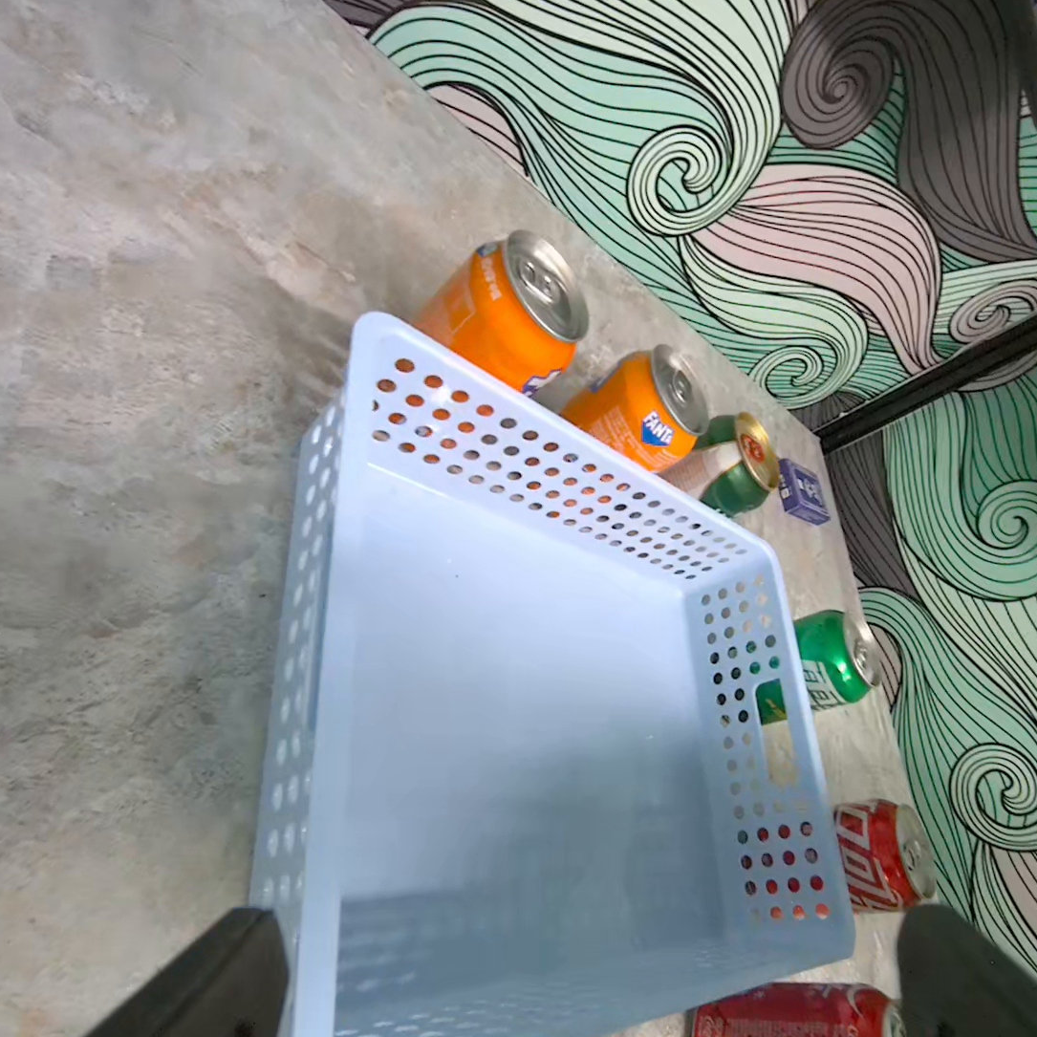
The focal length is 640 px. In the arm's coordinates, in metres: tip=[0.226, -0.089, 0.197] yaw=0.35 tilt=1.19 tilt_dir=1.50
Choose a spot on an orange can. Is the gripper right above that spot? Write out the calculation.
Orange can: pixel (507, 310)
Spot straight below the gripper: (176, 965)
Error right in the image ≈ 0.033 m
Error up in the image ≈ 0.237 m
Image right, in the arm's axes = (cos(yaw), sin(yaw)) = (cos(0.35), sin(0.35)) = (0.939, 0.343)
Image up, in the arm's axes = (-sin(yaw), cos(yaw)) = (-0.343, 0.939)
Move = error right × image right + error up × image up = 0.033 × (0.939, 0.343) + 0.237 × (-0.343, 0.939) = (-0.050, 0.234) m
Target = tip + move = (0.226, -0.089) + (-0.050, 0.234) = (0.176, 0.145) m
Distance to move = √((-0.050)² + 0.234²) = 0.239 m
Lined up (within 0.02 m)? 0.239 ≥ 0.02, so no
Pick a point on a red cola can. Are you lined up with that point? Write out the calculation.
Red cola can: pixel (890, 871)
Spot straight below the gripper: (176, 965)
Error right in the image ≈ 0.358 m
Error up in the image ≈ 0.050 m
Image right, in the arm's axes = (cos(yaw), sin(yaw)) = (cos(0.35), sin(0.35)) = (0.939, 0.343)
Image up, in the arm's axes = (-sin(yaw), cos(yaw)) = (-0.343, 0.939)
Move = error right × image right + error up × image up = 0.358 × (0.939, 0.343) + 0.050 × (-0.343, 0.939) = (0.319, 0.170) m
Target = tip + move = (0.226, -0.089) + (0.319, 0.170) = (0.545, 0.081) m
Distance to move = √(0.319² + 0.170²) = 0.361 m
Lined up (within 0.02 m)? 0.361 ≥ 0.02, so no
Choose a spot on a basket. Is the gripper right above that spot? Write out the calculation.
Basket: pixel (527, 819)
Spot straight below the gripper: (176, 965)
Error right in the image ≈ 0.146 m
Error up in the image ≈ 0.064 m
Image right, in the arm's axes = (cos(yaw), sin(yaw)) = (cos(0.35), sin(0.35)) = (0.939, 0.343)
Image up, in the arm's axes = (-sin(yaw), cos(yaw)) = (-0.343, 0.939)
Move = error right × image right + error up × image up = 0.146 × (0.939, 0.343) + 0.064 × (-0.343, 0.939) = (0.115, 0.110) m
Target = tip + move = (0.226, -0.089) + (0.115, 0.110) = (0.341, 0.021) m
Distance to move = √(0.115² + 0.110²) = 0.159 m
Lined up (within 0.02 m)? 0.159 ≥ 0.02, so no
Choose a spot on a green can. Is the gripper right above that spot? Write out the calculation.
Green can: pixel (832, 637)
Spot straight below the gripper: (176, 965)
Error right in the image ≈ 0.332 m
Error up in the image ≈ 0.189 m
Image right, in the arm's axes = (cos(yaw), sin(yaw)) = (cos(0.35), sin(0.35)) = (0.939, 0.343)
Image up, in the arm's axes = (-sin(yaw), cos(yaw)) = (-0.343, 0.939)
Move = error right × image right + error up × image up = 0.332 × (0.939, 0.343) + 0.189 × (-0.343, 0.939) = (0.247, 0.291) m
Target = tip + move = (0.226, -0.089) + (0.247, 0.291) = (0.473, 0.202) m
Distance to move = √(0.247² + 0.291²) = 0.382 m
Lined up (within 0.02 m)? 0.382 ≥ 0.02, so no
